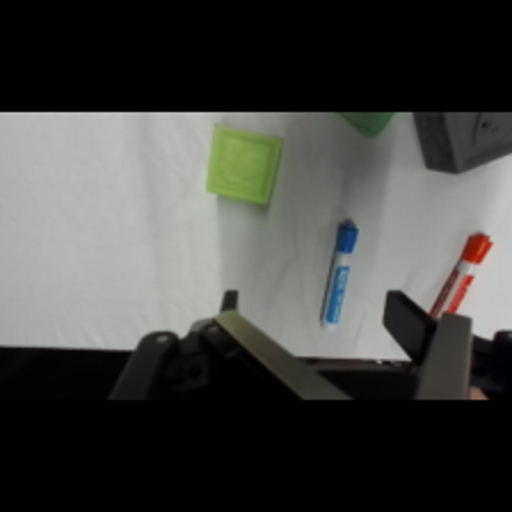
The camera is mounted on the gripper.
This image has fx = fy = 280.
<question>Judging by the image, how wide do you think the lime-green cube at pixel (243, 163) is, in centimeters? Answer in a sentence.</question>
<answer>A gripper closing on the lime-green cube at pixel (243, 163) needs an opening of about 5.3 centimeters.</answer>
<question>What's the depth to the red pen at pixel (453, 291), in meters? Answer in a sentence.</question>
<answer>In camera coordinates, the red pen at pixel (453, 291) has a depth of 0.296 meters.</answer>
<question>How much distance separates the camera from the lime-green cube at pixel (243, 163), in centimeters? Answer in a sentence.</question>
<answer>The range from the camera to the lime-green cube at pixel (243, 163) is 22.8 centimeters.</answer>
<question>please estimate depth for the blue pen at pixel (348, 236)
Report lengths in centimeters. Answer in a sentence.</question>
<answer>Along the camera's viewing axis, the blue pen at pixel (348, 236) is 28.2 centimeters out.</answer>
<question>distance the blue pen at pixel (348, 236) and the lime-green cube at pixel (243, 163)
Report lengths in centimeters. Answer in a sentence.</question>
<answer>The vector from the blue pen at pixel (348, 236) to the lime-green cube at pixel (243, 163) has a length of 13.0 centimeters.</answer>
